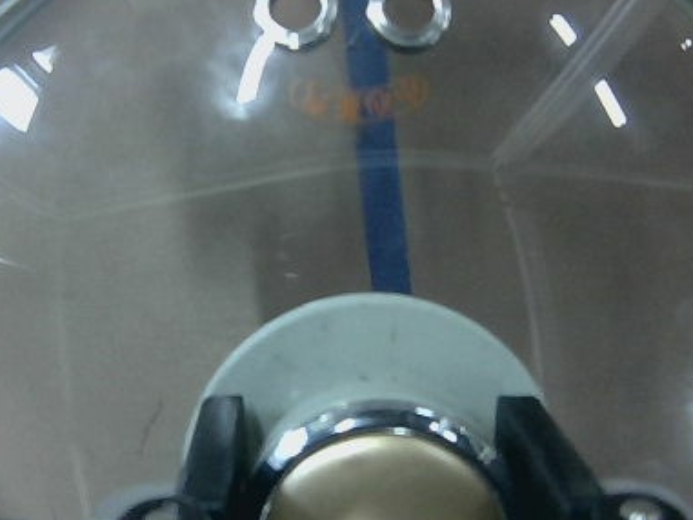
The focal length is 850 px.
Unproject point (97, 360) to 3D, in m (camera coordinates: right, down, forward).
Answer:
(-0.062, 0.025, 0.210)

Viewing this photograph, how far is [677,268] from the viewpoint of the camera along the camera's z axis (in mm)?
209

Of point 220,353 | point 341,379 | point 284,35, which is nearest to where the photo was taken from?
point 341,379

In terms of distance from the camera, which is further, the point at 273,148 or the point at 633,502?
the point at 273,148

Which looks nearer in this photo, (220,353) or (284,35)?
(284,35)

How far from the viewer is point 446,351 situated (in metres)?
0.146

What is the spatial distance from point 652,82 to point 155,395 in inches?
5.54

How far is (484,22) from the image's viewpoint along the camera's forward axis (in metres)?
0.194

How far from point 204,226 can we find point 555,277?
0.283 feet

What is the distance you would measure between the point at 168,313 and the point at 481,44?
0.099 metres

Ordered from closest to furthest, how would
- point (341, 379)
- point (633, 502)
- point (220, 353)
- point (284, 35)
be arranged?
1. point (633, 502)
2. point (341, 379)
3. point (284, 35)
4. point (220, 353)

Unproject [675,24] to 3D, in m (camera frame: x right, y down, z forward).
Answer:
(0.074, -0.053, 0.194)

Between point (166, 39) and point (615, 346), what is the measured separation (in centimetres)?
13.1

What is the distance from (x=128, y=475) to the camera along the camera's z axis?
217 mm

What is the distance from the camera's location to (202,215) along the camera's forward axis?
204 mm

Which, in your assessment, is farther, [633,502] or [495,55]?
[495,55]

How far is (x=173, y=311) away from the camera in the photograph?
0.209m

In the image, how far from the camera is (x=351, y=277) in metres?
0.210

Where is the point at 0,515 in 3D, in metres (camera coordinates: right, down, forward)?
(-0.089, 0.066, 0.216)

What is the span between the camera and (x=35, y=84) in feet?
0.639

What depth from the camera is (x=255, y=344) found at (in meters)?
0.146

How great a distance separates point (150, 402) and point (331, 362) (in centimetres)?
8.7
